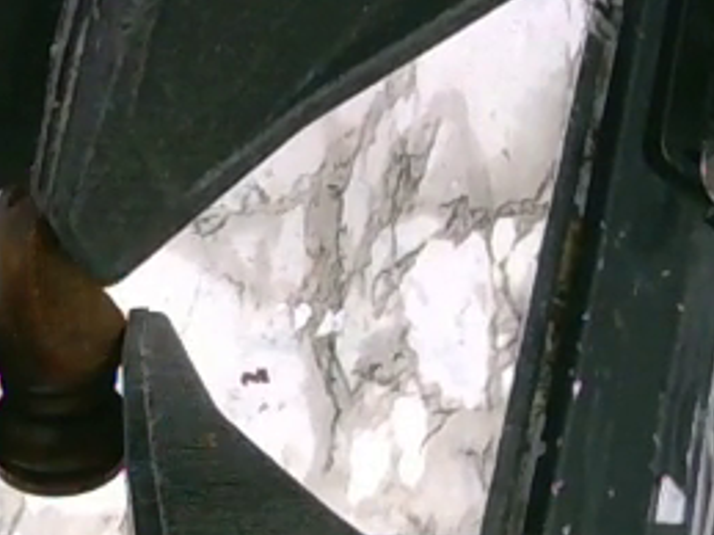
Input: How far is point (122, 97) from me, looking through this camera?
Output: 11.4 cm
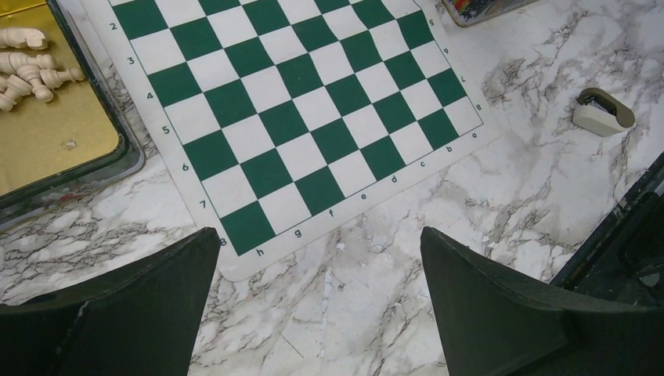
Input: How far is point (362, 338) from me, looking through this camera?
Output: 30.9 cm
